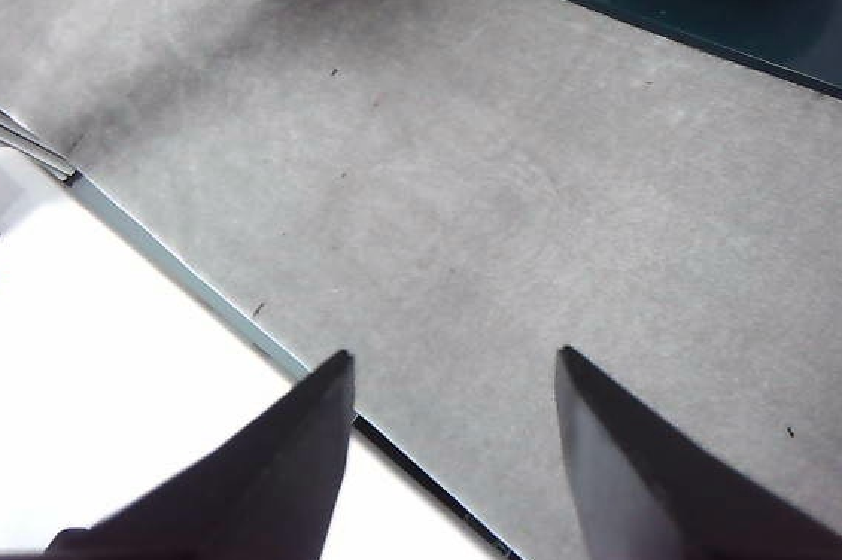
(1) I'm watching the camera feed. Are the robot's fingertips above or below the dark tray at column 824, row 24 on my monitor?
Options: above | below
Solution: below
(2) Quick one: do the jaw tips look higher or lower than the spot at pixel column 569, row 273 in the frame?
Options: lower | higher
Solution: lower
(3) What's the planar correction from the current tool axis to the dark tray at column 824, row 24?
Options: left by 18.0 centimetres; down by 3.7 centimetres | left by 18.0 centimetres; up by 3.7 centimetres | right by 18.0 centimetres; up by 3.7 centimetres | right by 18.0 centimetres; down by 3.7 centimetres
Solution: right by 18.0 centimetres; up by 3.7 centimetres
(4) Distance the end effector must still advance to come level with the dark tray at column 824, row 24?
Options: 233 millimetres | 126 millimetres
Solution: 233 millimetres
